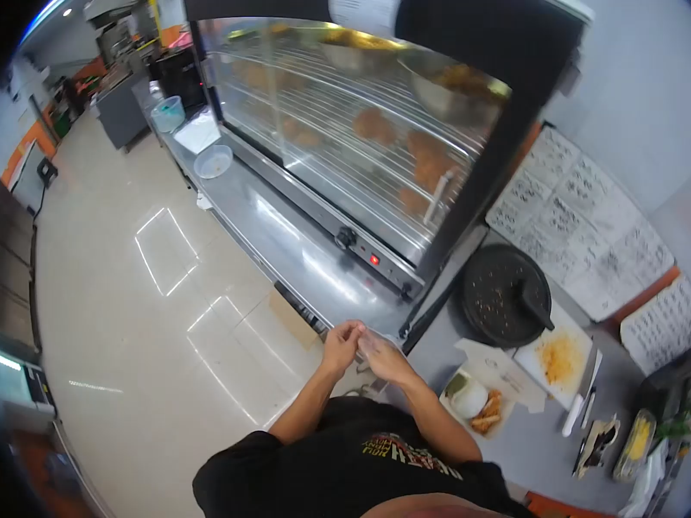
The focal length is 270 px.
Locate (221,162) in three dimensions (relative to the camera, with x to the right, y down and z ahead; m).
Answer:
(-0.473, -0.360, 0.879)

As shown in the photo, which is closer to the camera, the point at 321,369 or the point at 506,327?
the point at 321,369

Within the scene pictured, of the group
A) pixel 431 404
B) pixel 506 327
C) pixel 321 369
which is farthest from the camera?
pixel 506 327

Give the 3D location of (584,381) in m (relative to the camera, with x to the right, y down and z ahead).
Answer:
(0.734, 0.390, 0.505)

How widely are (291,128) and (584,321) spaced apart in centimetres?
111.7

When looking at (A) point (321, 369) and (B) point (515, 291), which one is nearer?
(A) point (321, 369)

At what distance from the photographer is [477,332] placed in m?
0.579

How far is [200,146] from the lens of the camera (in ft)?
3.102

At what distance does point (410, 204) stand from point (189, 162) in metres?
0.941

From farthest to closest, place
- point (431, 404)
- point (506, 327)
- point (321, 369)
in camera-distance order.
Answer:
1. point (506, 327)
2. point (321, 369)
3. point (431, 404)

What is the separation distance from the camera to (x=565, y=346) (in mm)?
566

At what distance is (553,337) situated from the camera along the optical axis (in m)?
0.582

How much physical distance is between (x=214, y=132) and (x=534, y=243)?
4.369 feet

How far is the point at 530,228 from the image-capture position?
0.658 meters

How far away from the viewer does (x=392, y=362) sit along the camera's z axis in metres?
0.422

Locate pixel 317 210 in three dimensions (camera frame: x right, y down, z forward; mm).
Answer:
(-75, -128, 693)

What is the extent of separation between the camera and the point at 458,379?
535mm

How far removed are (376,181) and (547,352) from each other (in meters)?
0.675

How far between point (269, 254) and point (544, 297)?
101.0 cm

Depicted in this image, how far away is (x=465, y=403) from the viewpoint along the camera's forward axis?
1.612 feet

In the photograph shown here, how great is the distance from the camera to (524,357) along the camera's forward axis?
56.9cm

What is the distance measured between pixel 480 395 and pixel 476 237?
0.481 meters
